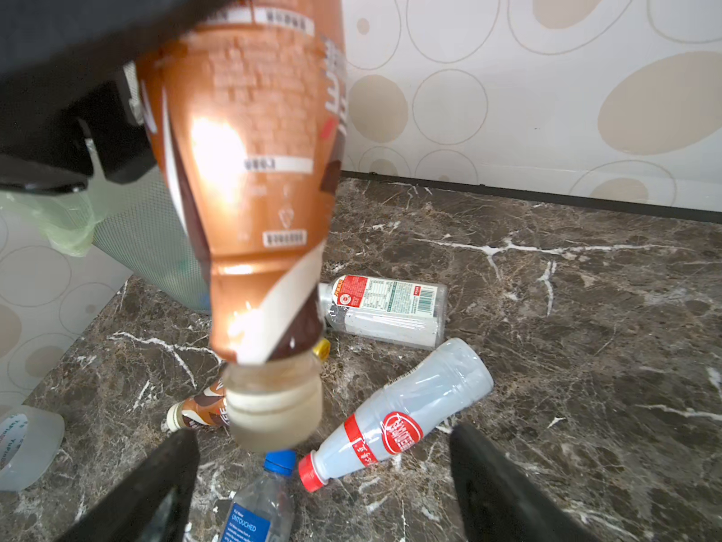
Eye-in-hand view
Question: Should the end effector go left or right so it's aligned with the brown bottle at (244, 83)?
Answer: left

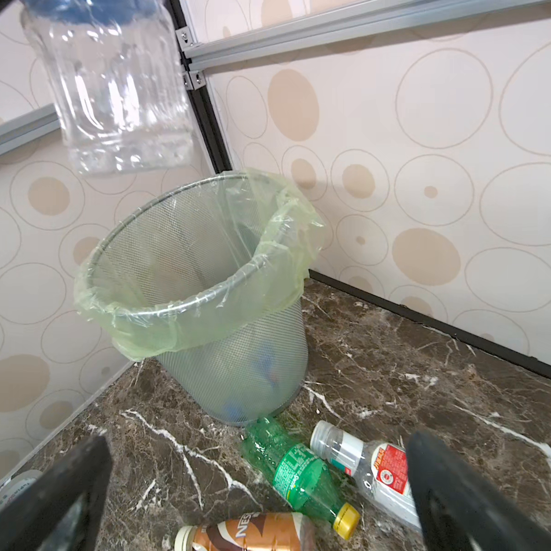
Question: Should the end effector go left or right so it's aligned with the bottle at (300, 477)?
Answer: right

